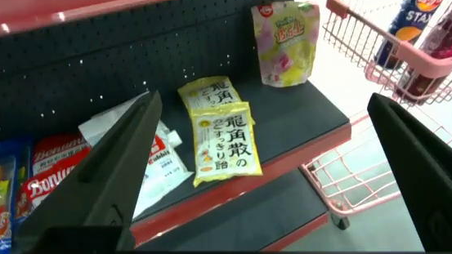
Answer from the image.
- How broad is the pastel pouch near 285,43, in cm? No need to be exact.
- Somewhere near 15 cm.
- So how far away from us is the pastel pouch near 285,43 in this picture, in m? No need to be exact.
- I'd estimate 0.64 m.
